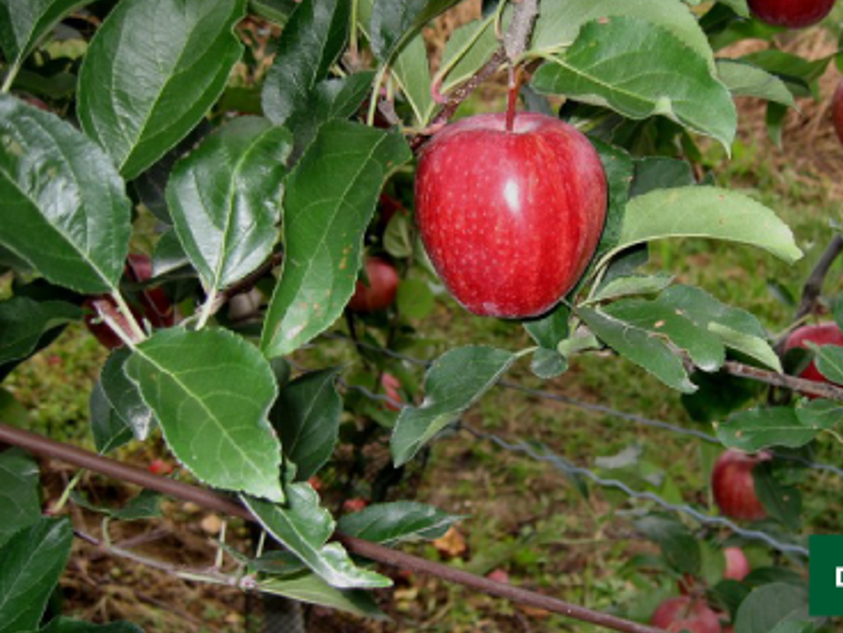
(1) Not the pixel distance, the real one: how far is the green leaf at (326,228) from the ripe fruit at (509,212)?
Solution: 11.3 cm.
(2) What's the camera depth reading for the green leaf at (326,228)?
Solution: 55.5 cm.
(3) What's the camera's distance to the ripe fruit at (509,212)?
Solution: 64.7 cm.
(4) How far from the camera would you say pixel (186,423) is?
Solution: 53.1 cm.
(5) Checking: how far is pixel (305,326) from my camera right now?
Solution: 55.0 cm.
